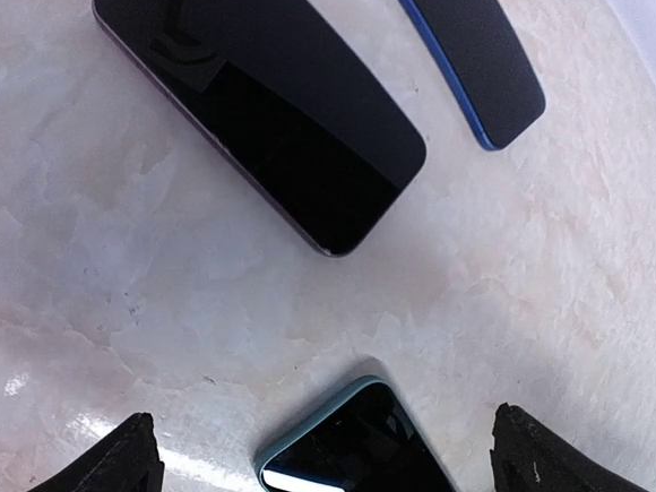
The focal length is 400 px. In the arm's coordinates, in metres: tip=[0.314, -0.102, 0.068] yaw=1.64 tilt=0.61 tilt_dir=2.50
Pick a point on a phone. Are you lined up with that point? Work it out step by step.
Phone: at (357, 454)
Where the gripper would land, going straight down: (257, 366)
Offset right in the image ≈ 0.042 m
Offset up in the image ≈ -0.048 m
Image right, in the arm's axes = (cos(yaw), sin(yaw)) = (cos(1.64), sin(1.64)) = (-0.069, 0.998)
Image up, in the arm's axes = (-sin(yaw), cos(yaw)) = (-0.998, -0.069)
Move = offset right × image right + offset up × image up = 0.042 × (-0.069, 0.998) + (-0.048) × (-0.998, -0.069) = (0.045, 0.045) m
Goal = tip + move = (0.314, -0.102) + (0.045, 0.045) = (0.359, -0.057) m
Length of the move = √(0.045² + 0.045²) = 0.064 m
Lined up (within 0.02 m)? 0.064 ≥ 0.02, so no
